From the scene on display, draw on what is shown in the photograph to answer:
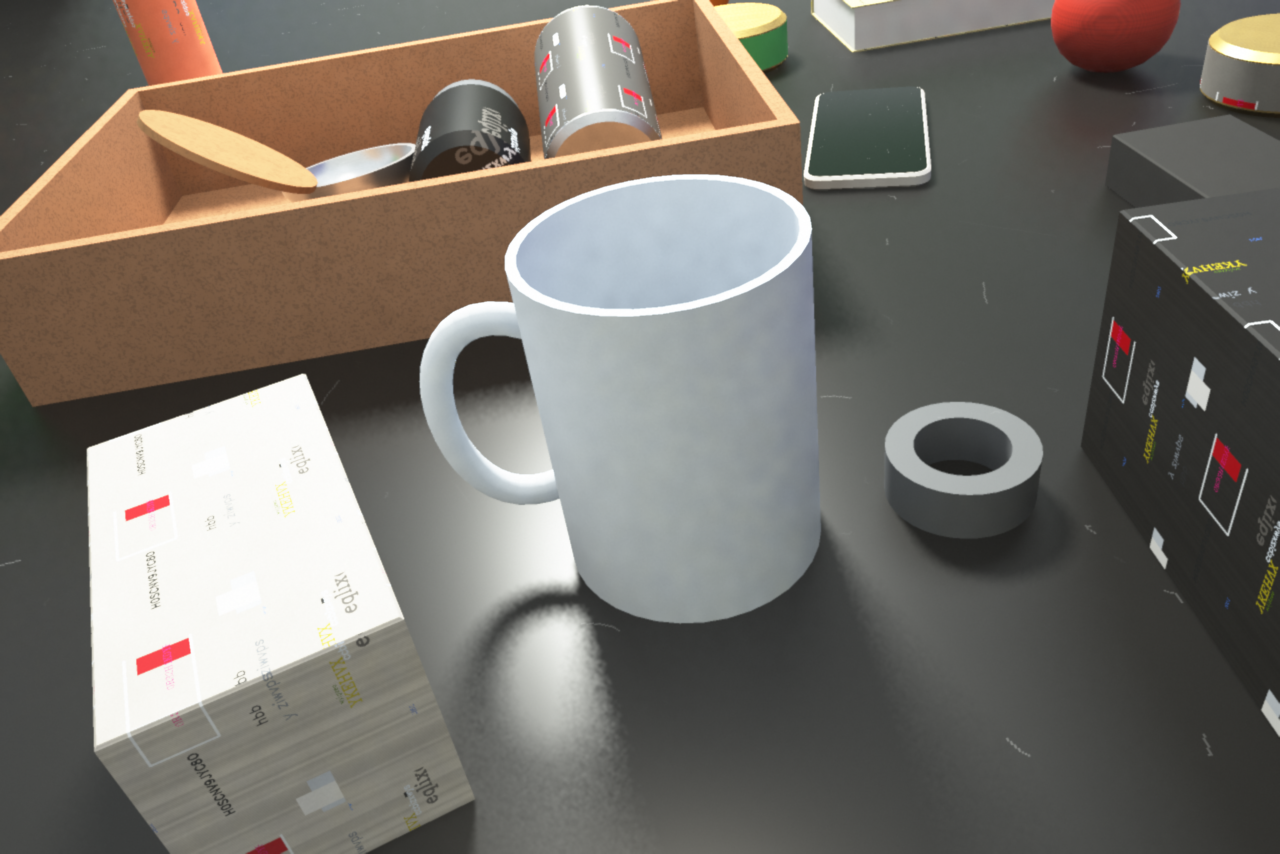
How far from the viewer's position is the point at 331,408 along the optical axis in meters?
0.442

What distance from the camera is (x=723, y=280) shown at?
0.329 meters

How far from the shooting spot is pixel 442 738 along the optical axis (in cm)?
25.3

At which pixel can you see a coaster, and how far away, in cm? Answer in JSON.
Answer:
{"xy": [226, 152], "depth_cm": 50.7}

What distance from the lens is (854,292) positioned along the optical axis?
0.463 meters

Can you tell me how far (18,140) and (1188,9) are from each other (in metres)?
0.950

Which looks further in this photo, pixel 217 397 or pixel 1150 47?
pixel 1150 47

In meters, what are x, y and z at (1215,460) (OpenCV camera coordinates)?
(0.155, 0.009, 0.266)

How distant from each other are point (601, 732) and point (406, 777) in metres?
0.057

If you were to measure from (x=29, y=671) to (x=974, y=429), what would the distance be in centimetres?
33.3

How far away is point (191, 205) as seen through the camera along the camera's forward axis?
663 millimetres

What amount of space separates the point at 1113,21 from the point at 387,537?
533mm

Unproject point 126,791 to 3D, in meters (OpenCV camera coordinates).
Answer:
(-0.113, 0.080, 0.218)

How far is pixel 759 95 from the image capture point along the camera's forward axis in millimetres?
479

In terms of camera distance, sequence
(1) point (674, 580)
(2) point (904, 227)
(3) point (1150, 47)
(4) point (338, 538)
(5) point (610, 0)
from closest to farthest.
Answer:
1. (4) point (338, 538)
2. (1) point (674, 580)
3. (2) point (904, 227)
4. (3) point (1150, 47)
5. (5) point (610, 0)

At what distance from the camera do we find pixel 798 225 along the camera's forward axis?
28.0 cm

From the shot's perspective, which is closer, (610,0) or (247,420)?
(247,420)

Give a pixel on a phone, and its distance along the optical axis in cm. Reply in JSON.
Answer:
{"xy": [868, 140], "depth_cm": 58.6}

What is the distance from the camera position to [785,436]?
11.21 inches
